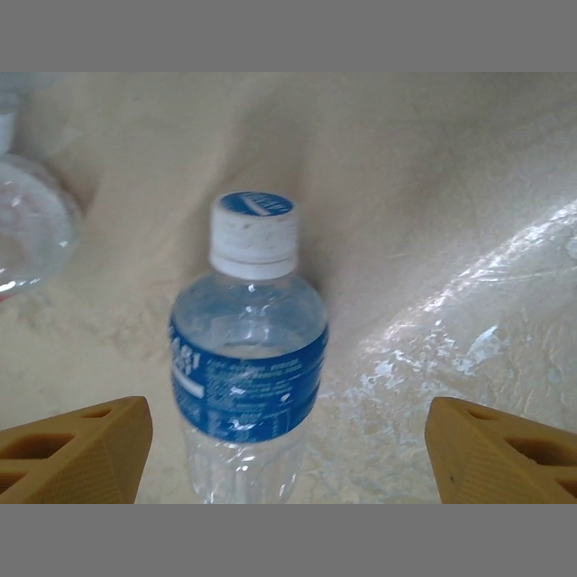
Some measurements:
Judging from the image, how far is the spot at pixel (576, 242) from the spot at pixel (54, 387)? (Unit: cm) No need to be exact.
36 cm
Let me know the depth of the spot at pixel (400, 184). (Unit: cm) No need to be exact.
13 cm
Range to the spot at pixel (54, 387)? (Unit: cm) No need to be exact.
30 cm
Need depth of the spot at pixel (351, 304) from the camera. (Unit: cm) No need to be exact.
16 cm
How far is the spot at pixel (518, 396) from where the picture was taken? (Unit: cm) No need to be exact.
16 cm
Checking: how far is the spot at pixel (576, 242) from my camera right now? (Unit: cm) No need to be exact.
12 cm
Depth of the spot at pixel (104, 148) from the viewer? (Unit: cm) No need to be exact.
17 cm
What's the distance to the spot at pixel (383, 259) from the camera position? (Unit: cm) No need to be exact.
15 cm
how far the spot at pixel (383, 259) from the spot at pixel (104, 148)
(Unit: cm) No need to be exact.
14 cm
